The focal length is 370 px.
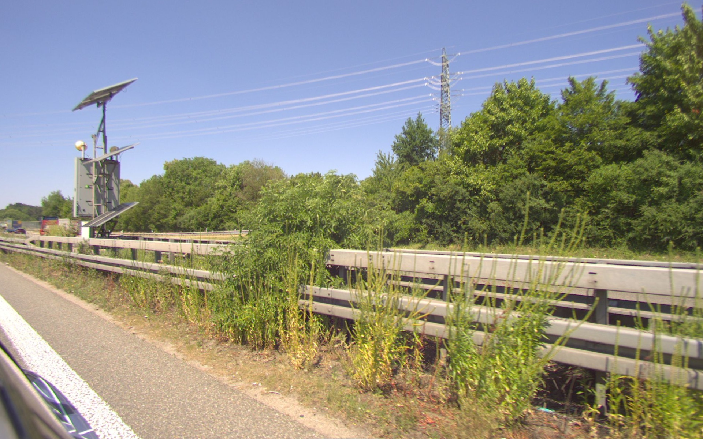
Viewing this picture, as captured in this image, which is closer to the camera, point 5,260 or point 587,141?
point 5,260

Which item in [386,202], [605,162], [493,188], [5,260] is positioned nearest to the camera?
[386,202]

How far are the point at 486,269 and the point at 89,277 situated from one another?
376 inches

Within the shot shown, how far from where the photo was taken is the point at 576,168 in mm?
22114

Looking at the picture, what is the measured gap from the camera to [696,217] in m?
18.8

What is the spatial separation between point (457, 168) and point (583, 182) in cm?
840

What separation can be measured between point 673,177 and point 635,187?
68.2 inches

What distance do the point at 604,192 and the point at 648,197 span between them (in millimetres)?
2091

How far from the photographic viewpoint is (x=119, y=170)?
1372cm

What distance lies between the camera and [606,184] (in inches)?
830

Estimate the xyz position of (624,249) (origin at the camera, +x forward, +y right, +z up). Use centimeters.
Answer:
(2059, 1566, -173)

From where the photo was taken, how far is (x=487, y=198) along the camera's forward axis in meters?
25.5

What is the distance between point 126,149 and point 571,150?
2572cm

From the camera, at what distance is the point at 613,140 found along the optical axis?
22.7 meters

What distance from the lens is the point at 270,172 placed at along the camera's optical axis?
69.8 meters

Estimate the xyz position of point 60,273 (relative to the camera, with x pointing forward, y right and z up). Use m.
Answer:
(9.97, -7.79, -1.45)

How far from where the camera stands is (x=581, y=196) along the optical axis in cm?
2265

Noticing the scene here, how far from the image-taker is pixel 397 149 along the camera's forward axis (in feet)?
176

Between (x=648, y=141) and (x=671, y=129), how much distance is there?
111 centimetres

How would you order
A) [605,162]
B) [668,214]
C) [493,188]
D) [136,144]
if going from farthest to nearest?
[493,188] > [605,162] > [668,214] > [136,144]

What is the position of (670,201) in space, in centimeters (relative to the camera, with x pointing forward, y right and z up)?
(1932, 1717, 89)

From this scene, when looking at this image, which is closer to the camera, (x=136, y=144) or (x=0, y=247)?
(x=136, y=144)

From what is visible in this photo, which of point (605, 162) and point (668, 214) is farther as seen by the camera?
point (605, 162)
